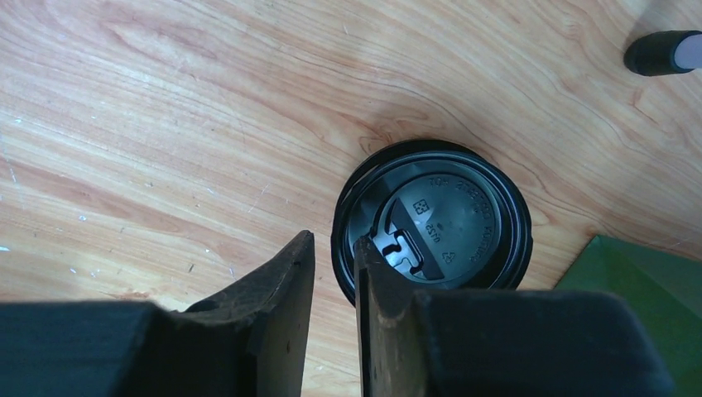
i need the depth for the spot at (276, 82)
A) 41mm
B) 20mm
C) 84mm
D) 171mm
D
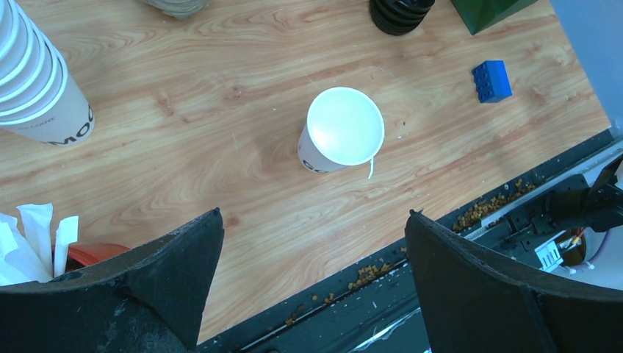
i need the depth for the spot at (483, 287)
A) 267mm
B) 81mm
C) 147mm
B
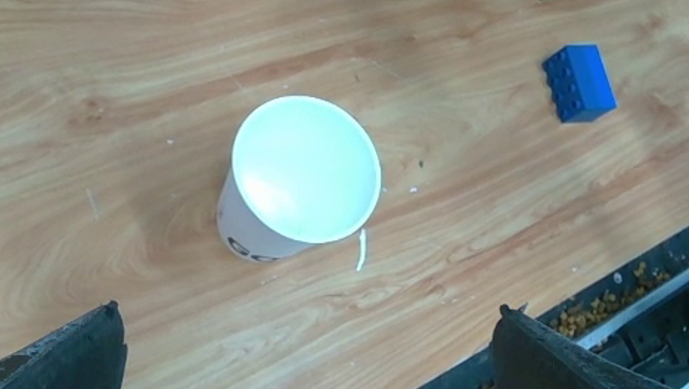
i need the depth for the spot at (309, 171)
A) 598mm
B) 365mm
B
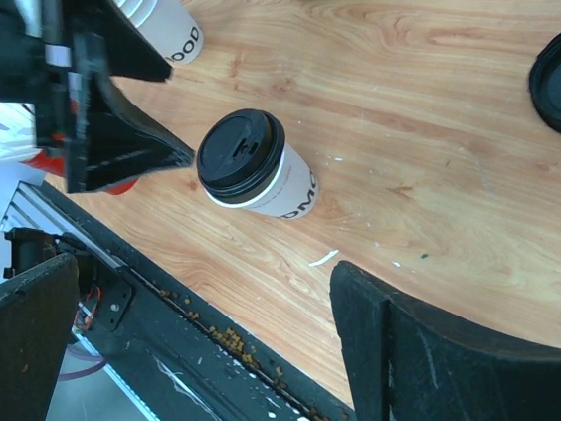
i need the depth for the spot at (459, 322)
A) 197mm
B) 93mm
B
